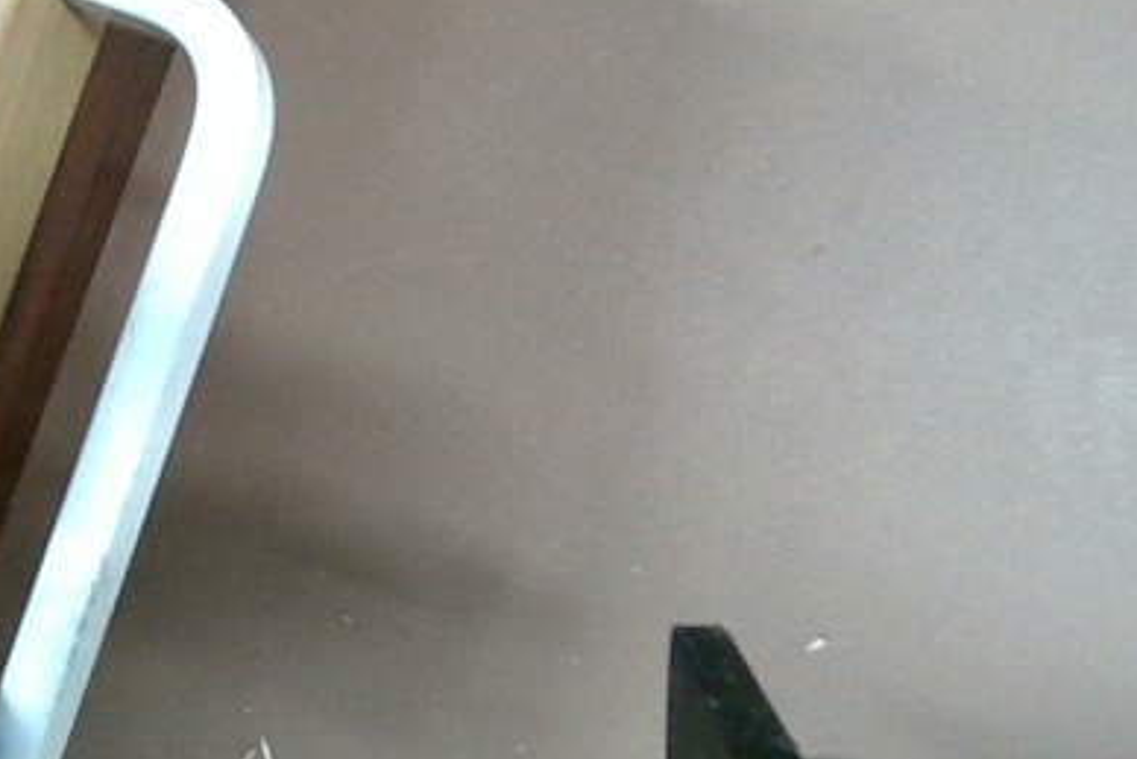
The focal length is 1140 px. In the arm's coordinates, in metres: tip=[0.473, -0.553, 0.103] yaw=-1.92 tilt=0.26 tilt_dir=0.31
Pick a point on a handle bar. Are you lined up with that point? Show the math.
Handle bar: at (147, 391)
Spot straight below the gripper: (439, 564)
Offset right in the image ≈ -0.013 m
Offset up in the image ≈ 0.043 m
Image right, in the arm's axes = (cos(yaw), sin(yaw)) = (cos(-1.92), sin(-1.92)) = (-0.342, -0.940)
Image up, in the arm's axes = (-sin(yaw), cos(yaw)) = (0.940, -0.342)
Move = offset right × image right + offset up × image up = -0.013 × (-0.342, -0.940) + 0.043 × (0.940, -0.342) = (0.045, -0.002) m
Goal = tip + move = (0.473, -0.553) + (0.045, -0.002) = (0.518, -0.555) m
Distance to move = √(0.045² + (-0.002)²) = 0.045 m
Lined up (within 0.02 m)? 0.045 ≥ 0.02, so no
